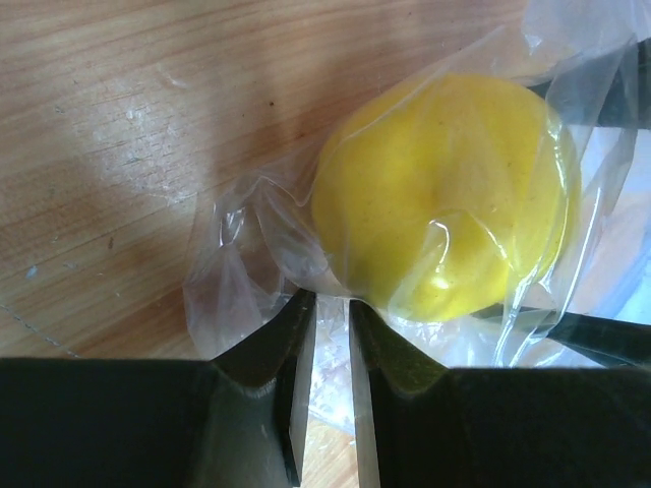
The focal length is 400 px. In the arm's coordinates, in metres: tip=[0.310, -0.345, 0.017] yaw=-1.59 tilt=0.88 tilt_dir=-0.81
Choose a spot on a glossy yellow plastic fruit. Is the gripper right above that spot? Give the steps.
Glossy yellow plastic fruit: at (449, 182)
Going straight down, the gripper lands at: (329, 296)
Error right in the picture ~ 0.011 m
Error up in the picture ~ 0.046 m
Picture right, in the arm's axes = (cos(yaw), sin(yaw)) = (cos(-1.59), sin(-1.59)) = (-0.019, -1.000)
Picture up, in the arm's axes = (-sin(yaw), cos(yaw)) = (1.000, -0.019)
Move = error right * picture right + error up * picture up = 0.011 * (-0.019, -1.000) + 0.046 * (1.000, -0.019) = (0.046, -0.012) m
Goal = tip + move = (0.310, -0.345) + (0.046, -0.012) = (0.356, -0.357) m
Distance to move = sqrt(0.046**2 + (-0.012)**2) = 0.048 m
Lined up (within 0.02 m)? 0.048 >= 0.02, so no
